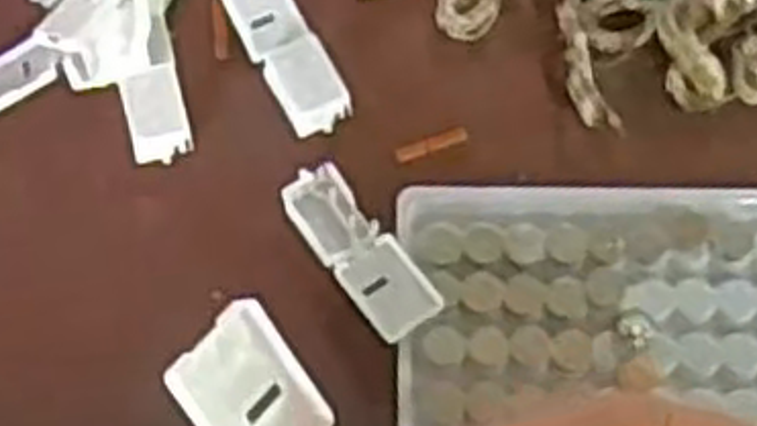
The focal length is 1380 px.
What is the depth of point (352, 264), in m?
0.389
